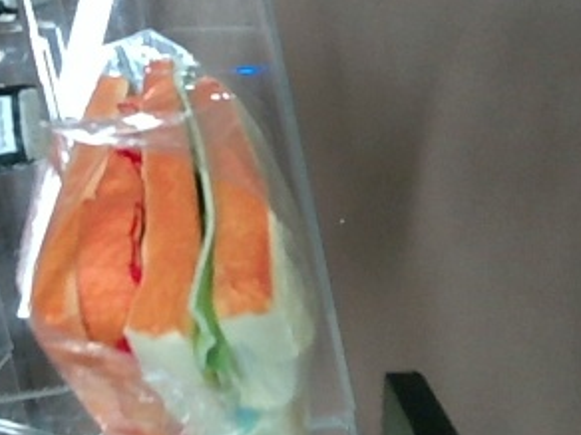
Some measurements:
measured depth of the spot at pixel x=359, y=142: 39.1cm
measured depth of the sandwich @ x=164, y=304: 14.4cm
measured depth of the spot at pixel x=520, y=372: 41.8cm
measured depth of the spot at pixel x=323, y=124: 38.9cm
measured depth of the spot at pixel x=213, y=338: 14.2cm
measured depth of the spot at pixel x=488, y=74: 38.4cm
